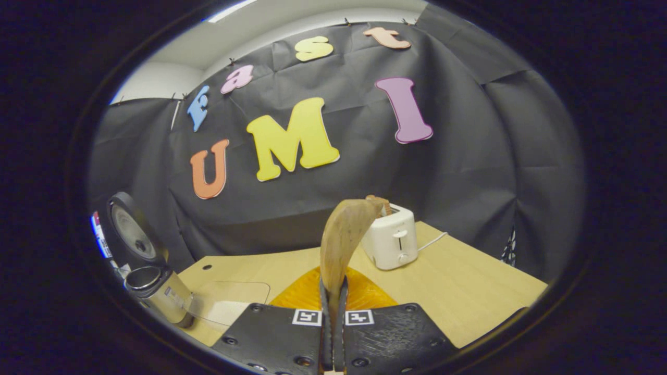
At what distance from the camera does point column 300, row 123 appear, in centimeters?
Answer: 56.6
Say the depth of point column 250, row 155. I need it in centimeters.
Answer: 63.9
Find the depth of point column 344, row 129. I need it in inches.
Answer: 21.2
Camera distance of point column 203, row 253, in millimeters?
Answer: 790
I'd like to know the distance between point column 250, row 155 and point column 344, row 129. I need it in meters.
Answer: 0.398
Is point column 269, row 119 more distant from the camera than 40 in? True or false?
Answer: False.
